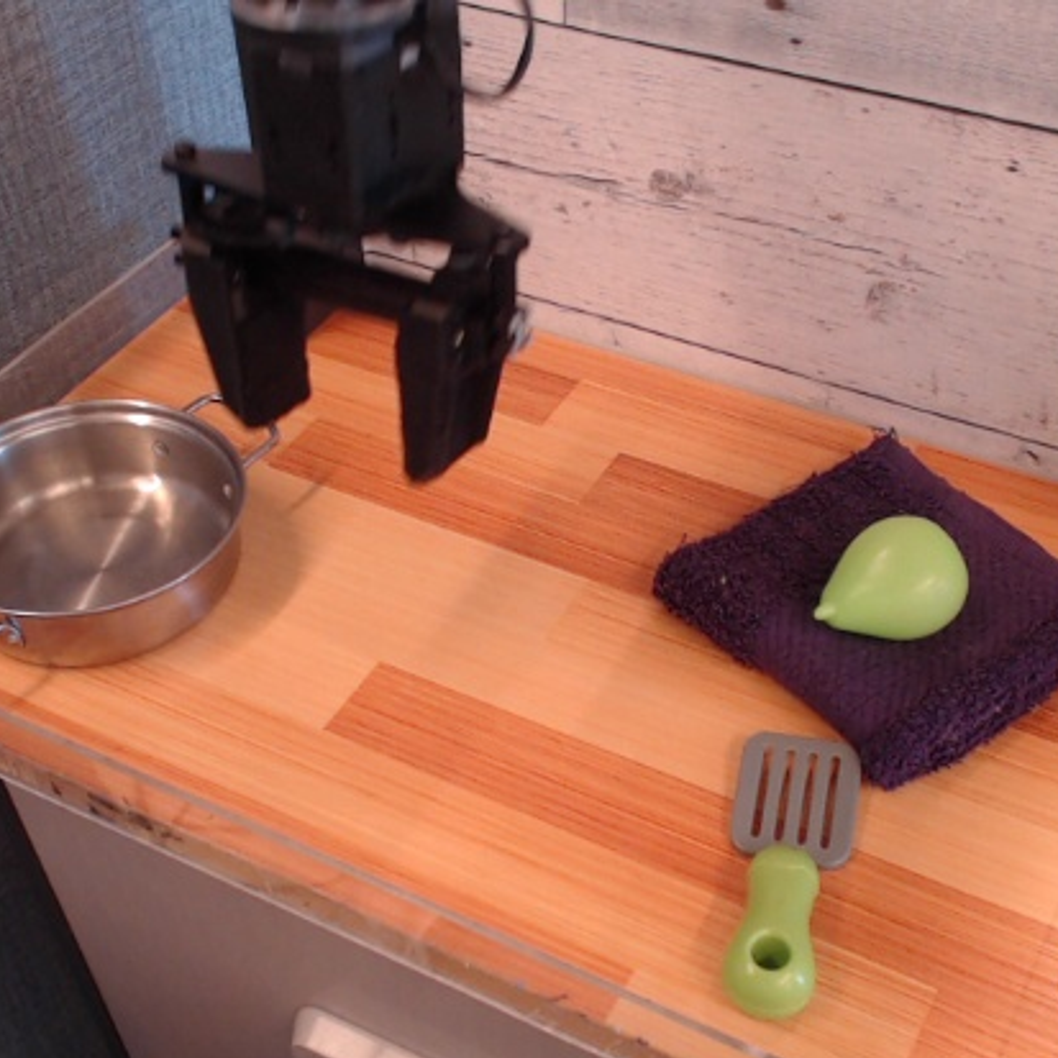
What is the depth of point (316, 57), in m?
0.336
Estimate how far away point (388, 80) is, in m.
0.348
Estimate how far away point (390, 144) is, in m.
0.356
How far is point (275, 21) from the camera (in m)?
0.326
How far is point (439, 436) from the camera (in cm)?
37.4
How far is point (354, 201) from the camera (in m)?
0.353
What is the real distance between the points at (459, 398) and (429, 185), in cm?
5.2
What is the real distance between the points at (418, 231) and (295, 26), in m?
0.050
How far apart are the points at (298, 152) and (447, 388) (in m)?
0.062
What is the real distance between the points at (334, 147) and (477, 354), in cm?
5.6
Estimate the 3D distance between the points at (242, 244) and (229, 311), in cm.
1.7
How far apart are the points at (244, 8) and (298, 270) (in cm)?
6.6
